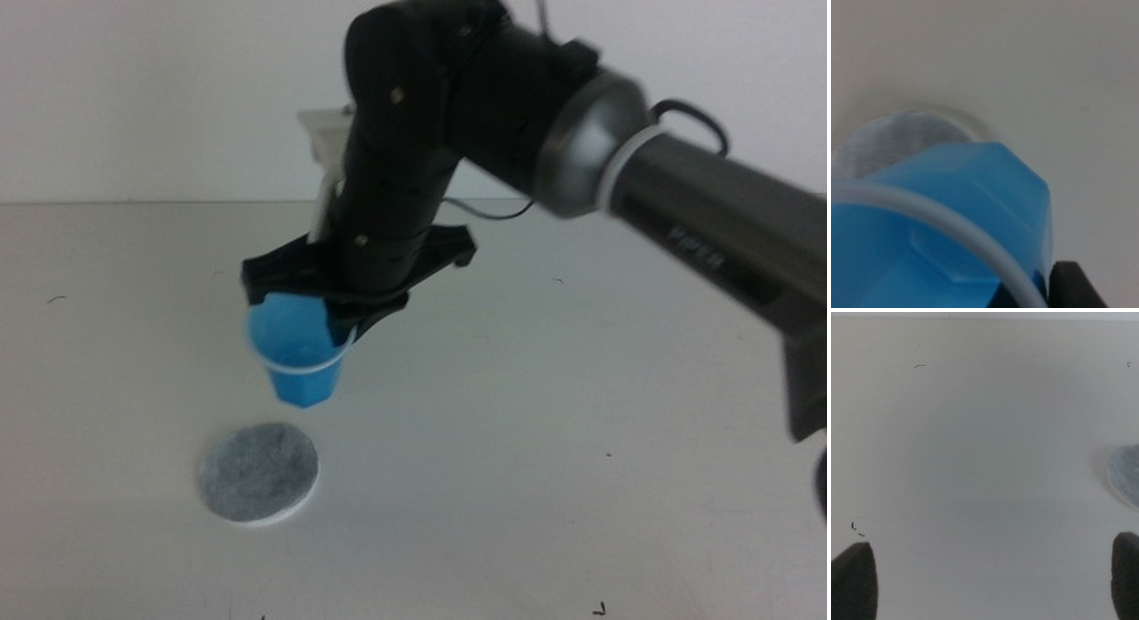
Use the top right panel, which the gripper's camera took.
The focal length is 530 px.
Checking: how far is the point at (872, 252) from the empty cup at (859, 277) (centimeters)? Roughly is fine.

Approx. 1 centimeter

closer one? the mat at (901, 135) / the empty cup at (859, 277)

The empty cup

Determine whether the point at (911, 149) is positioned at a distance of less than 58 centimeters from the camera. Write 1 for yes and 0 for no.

1

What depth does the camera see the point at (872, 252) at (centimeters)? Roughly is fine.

Approx. 19 centimeters

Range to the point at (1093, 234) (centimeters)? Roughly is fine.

Approx. 23 centimeters

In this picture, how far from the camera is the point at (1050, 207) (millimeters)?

Approx. 236 millimeters

